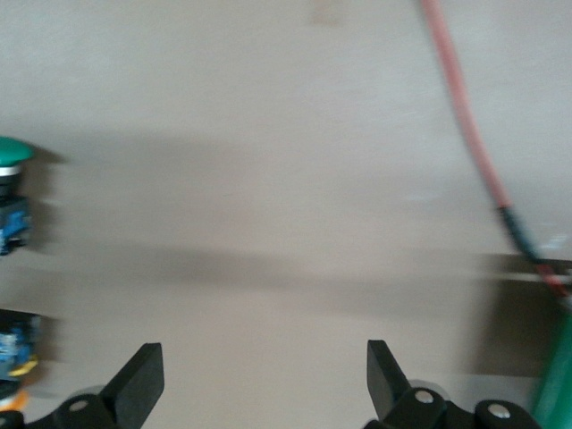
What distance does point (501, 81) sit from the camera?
9.63 inches

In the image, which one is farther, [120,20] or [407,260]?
[407,260]

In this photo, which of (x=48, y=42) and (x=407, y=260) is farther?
(x=407, y=260)

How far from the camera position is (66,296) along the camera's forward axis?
0.883 ft

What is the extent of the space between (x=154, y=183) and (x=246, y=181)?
0.07m

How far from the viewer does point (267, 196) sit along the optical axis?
257 millimetres

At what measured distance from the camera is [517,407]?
3.77 inches

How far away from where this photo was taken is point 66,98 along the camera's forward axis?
0.755 feet

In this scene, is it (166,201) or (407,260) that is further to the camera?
(407,260)

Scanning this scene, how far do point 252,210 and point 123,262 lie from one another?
0.351 feet

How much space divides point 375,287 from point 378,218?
0.06m

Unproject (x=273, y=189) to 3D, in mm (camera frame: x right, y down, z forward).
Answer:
(-12, -21, 256)

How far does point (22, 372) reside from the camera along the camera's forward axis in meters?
0.27

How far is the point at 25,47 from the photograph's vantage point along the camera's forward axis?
0.22 metres

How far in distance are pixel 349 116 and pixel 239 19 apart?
9.6 cm

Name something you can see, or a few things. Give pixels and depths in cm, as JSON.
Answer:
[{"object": "green-capped button", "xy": [12, 192], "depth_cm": 23.3}]

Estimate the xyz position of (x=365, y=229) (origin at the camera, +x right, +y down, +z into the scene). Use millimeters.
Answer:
(59, 8, 269)

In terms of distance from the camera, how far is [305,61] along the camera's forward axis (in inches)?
9.17
